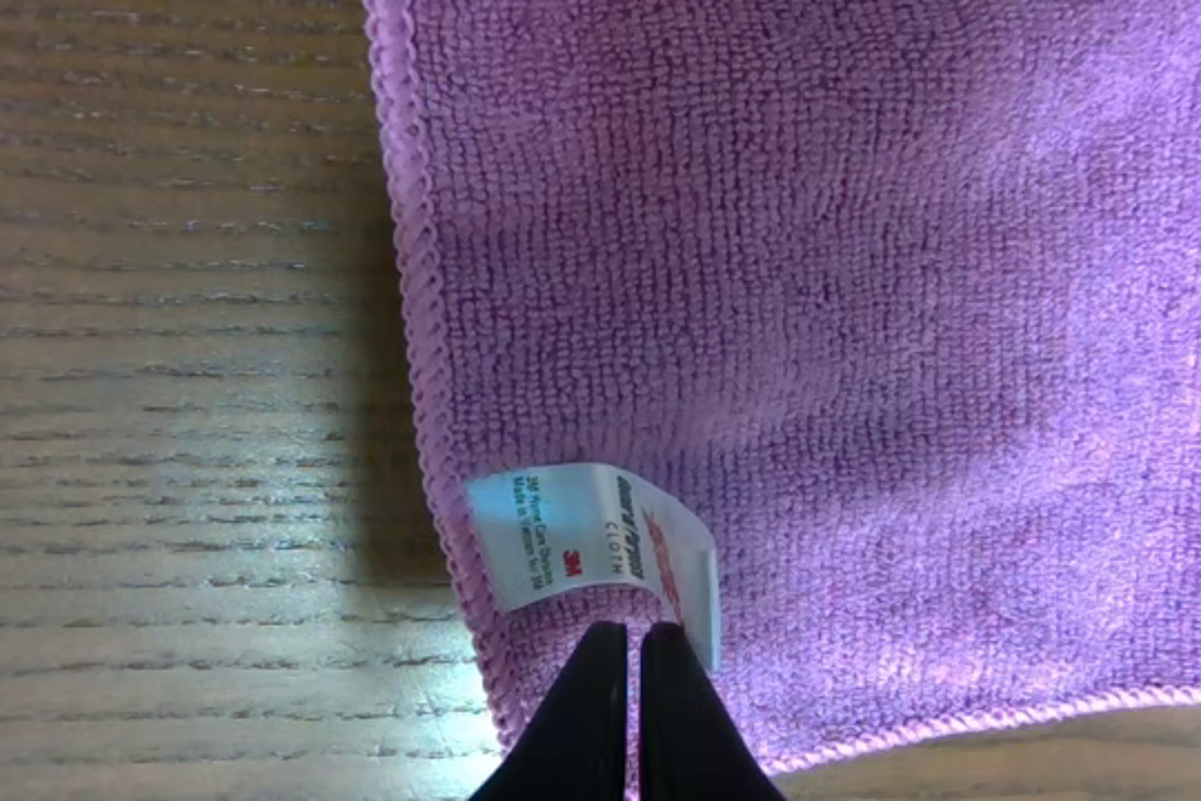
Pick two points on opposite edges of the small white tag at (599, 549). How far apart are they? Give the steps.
Physical size ≈ 3.4 cm
Endpoints: (473, 514), (717, 583)
Size in the image = sqrt((717 - 473)^2 + (583 - 514)^2) = 254 px
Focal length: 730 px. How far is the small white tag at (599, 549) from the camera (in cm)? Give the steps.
Distance from the camera = focal length * physical size / size in the image = 730 * 3.4 / 254 = 9.8 cm
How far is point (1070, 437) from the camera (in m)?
0.103
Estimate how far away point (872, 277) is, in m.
0.094
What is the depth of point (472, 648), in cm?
10.6
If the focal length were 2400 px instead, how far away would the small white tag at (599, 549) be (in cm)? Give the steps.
Distance from the camera = focal length * physical size / size in the image = 2400 * 3.4 / 254 = 32.1 cm
